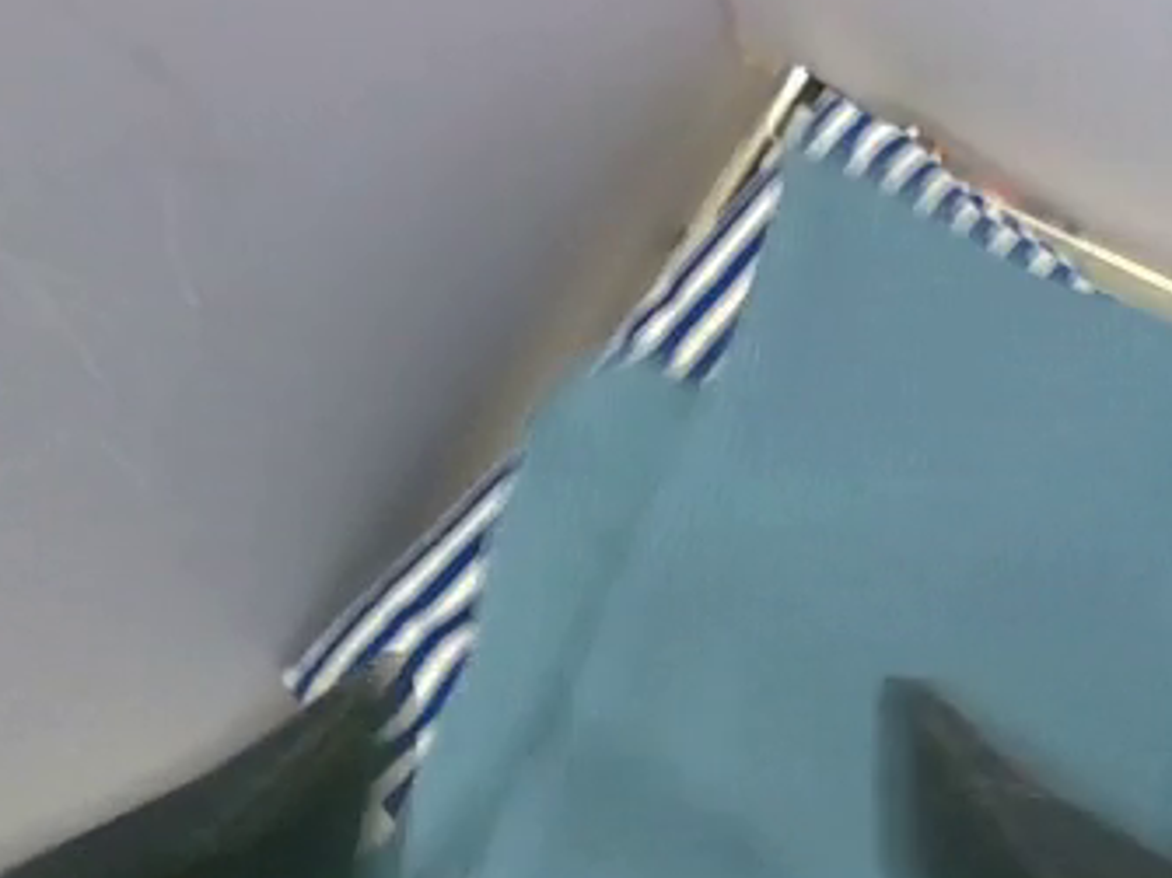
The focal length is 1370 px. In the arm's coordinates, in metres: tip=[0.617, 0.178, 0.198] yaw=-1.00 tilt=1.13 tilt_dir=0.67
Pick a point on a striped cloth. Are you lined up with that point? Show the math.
Striped cloth: at (411, 627)
Where the gripper would land if lowered straight down: (807, 785)
Error right in the image ≈ -0.096 m
Error up in the image ≈ 0.038 m
Image right, in the arm's axes = (cos(yaw), sin(yaw)) = (cos(-1.00), sin(-1.00)) = (0.540, -0.841)
Image up, in the arm's axes = (-sin(yaw), cos(yaw)) = (0.841, 0.540)
Move = error right × image right + error up × image up = -0.096 × (0.540, -0.841) + 0.038 × (0.841, 0.540) = (-0.020, 0.101) m
New position = tip + move = (0.617, 0.178) + (-0.020, 0.101) = (0.597, 0.279) m
Length of the move = √((-0.020)² + 0.101²) = 0.103 m
Lined up (within 0.02 m)? 0.103 ≥ 0.02, so no
